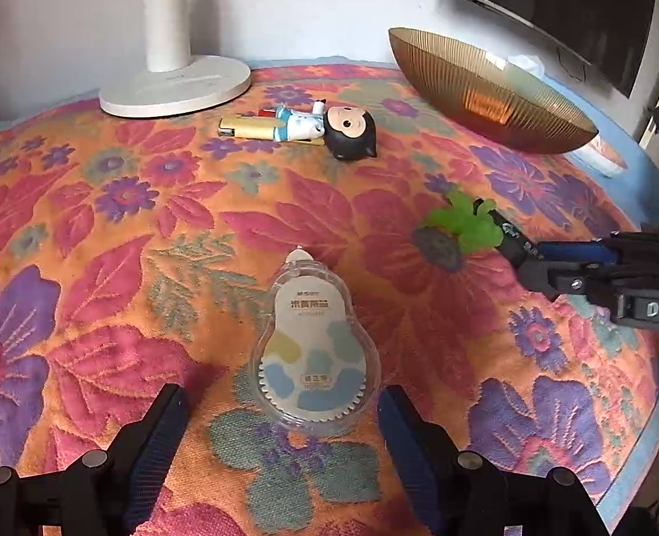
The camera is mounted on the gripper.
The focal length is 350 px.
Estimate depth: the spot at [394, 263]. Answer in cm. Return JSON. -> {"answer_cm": 17.9}
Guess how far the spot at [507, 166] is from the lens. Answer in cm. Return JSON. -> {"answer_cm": 29.4}
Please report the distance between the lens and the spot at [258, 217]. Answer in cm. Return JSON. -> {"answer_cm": 18.5}
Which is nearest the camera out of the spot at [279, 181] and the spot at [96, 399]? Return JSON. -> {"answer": "spot at [96, 399]"}
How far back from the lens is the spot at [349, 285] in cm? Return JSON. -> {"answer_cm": 16.4}
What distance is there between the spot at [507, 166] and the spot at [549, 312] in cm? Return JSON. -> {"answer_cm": 17.2}
